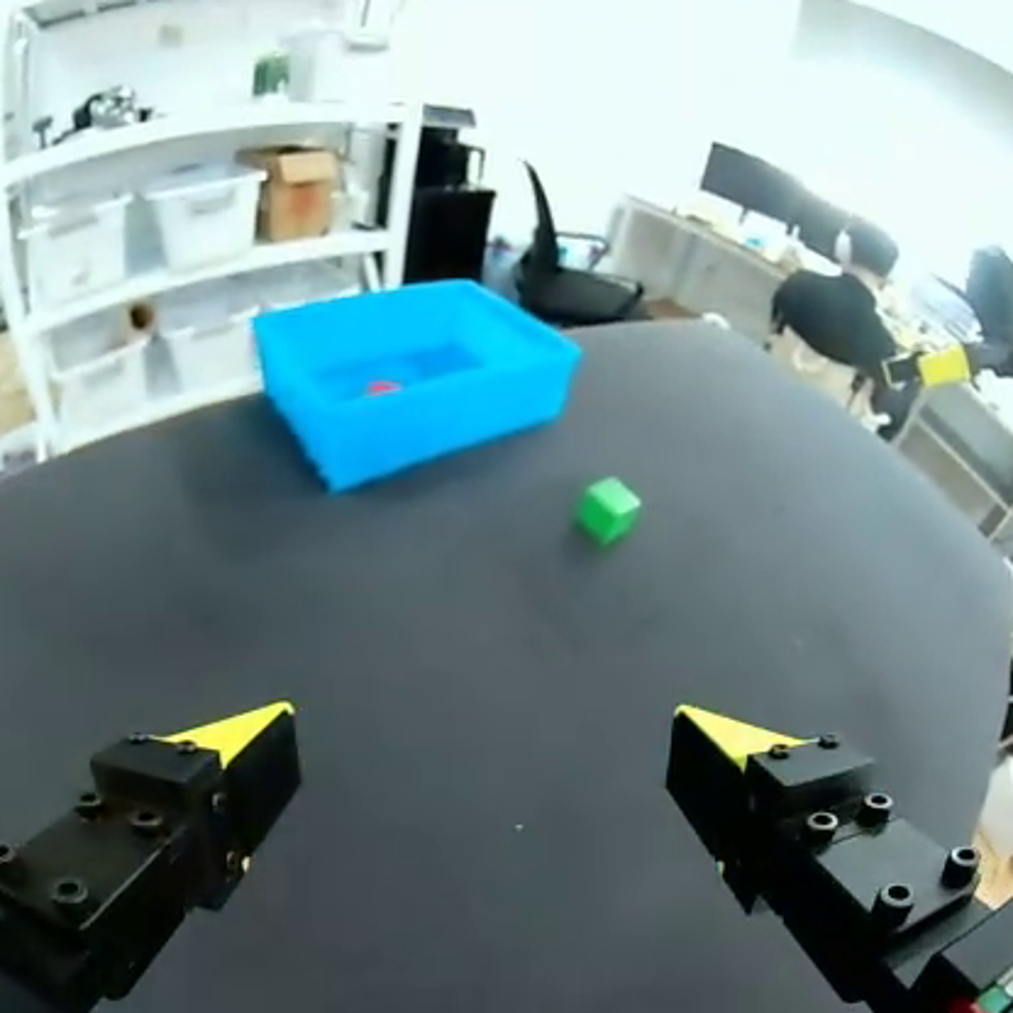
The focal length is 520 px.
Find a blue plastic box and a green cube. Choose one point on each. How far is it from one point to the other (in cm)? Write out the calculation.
Blue plastic box: pixel (452, 379), depth ≈ 34.4 cm
Green cube: pixel (611, 511), depth ≈ 34.0 cm
Offset across the image ≈ 14.0 cm
Depth offset = 34.4 - 34.0 = 0.4 cm
Distance = √(offset across the image² + depth offset²) = √(14.0² + 0.4²) = 14.0 cm
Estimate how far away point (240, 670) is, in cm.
24.3
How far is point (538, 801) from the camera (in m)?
0.224
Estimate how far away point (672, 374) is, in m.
0.584
